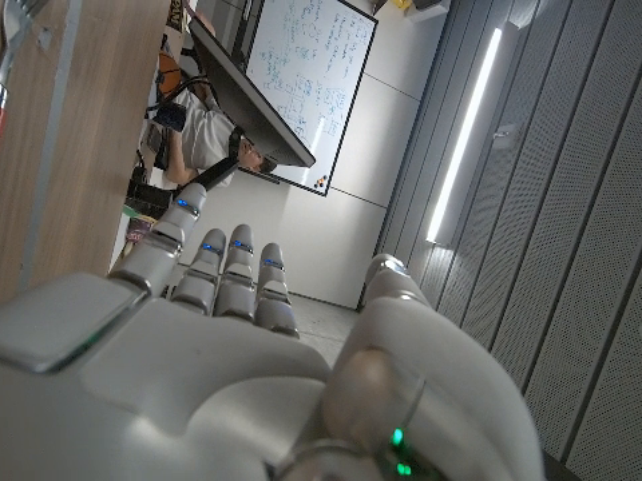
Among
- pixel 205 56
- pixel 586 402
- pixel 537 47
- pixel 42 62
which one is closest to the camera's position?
pixel 42 62

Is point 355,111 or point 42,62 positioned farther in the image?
point 355,111

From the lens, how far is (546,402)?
1.245 meters

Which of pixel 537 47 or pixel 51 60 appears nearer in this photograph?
pixel 51 60

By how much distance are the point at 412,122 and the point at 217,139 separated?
164.7 centimetres

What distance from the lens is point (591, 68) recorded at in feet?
4.630

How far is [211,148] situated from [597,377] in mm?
1863

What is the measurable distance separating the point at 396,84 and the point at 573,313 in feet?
6.145

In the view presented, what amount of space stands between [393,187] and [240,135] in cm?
184.6

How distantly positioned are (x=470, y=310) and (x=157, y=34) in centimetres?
172.1

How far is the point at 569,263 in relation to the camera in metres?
1.297

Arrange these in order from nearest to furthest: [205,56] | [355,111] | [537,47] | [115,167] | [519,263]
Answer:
[115,167]
[205,56]
[519,263]
[537,47]
[355,111]

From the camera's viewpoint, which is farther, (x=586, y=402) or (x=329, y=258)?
(x=329, y=258)

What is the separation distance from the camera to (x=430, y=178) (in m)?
2.196

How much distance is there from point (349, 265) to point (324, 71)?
1371 mm

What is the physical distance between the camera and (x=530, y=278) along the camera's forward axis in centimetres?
142.0

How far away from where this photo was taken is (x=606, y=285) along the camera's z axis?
117.3 cm

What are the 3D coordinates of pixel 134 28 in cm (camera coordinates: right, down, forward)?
(-24.5, -25.6, 37.4)

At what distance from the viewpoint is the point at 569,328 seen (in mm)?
1240

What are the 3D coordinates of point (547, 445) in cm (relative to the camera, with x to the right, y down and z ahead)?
(86.2, 72.9, 120.0)

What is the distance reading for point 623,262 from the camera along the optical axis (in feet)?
3.756

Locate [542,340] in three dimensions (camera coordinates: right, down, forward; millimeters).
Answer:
(917, 387, 1316)

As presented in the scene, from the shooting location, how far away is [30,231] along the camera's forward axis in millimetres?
258
